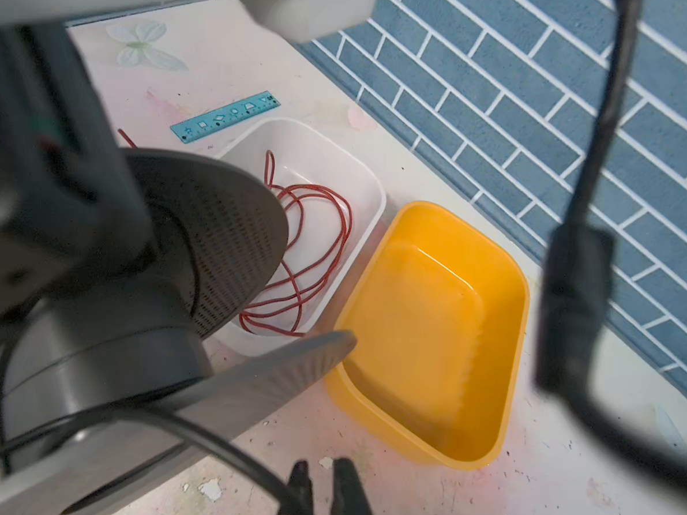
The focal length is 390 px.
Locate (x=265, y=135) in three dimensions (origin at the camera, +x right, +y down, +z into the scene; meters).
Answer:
(-0.088, -0.127, 0.434)

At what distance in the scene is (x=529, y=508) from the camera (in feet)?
1.239

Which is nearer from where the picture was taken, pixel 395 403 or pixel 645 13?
pixel 395 403

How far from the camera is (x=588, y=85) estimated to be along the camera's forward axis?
0.469 meters

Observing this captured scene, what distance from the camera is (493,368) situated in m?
0.396

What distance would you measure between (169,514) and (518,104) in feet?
1.840

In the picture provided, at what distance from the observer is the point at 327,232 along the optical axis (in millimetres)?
457

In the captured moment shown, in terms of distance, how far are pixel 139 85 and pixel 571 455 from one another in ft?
2.090

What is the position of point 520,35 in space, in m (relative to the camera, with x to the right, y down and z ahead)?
(0.211, -0.250, 0.485)

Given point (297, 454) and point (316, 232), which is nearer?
point (297, 454)

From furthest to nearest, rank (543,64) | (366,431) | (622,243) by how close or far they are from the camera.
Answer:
(622,243), (543,64), (366,431)

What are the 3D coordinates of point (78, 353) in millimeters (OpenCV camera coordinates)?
(-85, 29, 120)

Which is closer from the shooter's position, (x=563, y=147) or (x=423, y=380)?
(x=423, y=380)

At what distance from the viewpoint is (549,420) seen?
439 millimetres

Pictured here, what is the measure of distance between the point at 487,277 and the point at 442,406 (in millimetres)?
155

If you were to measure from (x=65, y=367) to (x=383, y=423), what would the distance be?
23.9 cm

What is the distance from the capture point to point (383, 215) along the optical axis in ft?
1.678

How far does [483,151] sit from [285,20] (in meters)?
0.555

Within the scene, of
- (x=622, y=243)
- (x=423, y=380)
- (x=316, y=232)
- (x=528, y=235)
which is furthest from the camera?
(x=528, y=235)

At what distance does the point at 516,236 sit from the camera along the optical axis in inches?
24.15

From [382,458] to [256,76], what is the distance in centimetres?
49.6

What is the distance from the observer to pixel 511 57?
50.1 cm

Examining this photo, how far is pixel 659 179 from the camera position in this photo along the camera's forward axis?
47.4 centimetres
